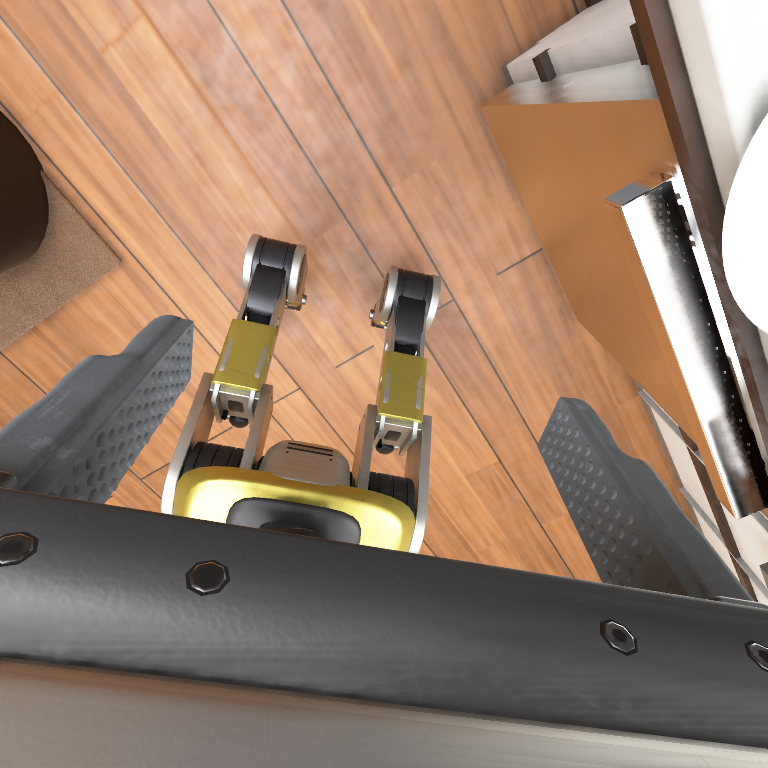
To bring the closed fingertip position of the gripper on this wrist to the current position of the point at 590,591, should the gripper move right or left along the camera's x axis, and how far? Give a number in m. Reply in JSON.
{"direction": "right", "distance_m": 0.030}

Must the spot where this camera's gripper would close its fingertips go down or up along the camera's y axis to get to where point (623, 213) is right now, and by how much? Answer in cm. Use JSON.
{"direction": "up", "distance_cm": 15.9}

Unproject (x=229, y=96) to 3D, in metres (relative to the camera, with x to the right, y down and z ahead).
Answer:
(-0.348, -0.647, 1.121)

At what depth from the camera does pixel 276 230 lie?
1.26m

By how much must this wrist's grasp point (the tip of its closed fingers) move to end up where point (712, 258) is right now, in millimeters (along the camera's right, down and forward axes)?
(289, -111, 282)

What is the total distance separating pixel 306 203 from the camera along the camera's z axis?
1.23 m

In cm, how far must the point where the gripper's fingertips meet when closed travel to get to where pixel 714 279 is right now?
43.5

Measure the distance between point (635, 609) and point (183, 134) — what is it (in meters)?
1.34

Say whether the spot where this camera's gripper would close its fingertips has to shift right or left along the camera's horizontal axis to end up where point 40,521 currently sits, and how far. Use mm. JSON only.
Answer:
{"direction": "left", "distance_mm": 38}

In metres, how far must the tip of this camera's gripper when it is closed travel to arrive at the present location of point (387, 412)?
0.57

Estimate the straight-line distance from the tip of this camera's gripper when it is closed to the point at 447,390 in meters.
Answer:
1.36

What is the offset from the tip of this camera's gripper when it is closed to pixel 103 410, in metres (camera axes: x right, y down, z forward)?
(-0.053, 0.004, -0.055)

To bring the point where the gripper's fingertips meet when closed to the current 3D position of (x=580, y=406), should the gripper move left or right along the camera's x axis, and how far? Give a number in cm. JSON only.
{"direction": "right", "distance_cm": 6.1}

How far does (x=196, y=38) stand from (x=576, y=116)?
89.7 cm

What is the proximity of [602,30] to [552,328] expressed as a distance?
861mm

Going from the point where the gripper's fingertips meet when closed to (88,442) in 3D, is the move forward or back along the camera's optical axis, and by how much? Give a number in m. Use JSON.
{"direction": "back", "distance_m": 0.063}

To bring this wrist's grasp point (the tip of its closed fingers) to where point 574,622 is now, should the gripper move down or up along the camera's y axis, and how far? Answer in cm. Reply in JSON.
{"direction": "down", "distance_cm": 2.9}

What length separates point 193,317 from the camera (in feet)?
4.50

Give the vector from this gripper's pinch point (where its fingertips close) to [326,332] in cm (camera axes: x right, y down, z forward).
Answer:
(-16.0, -14.6, 124.7)

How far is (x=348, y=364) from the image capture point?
1449 mm
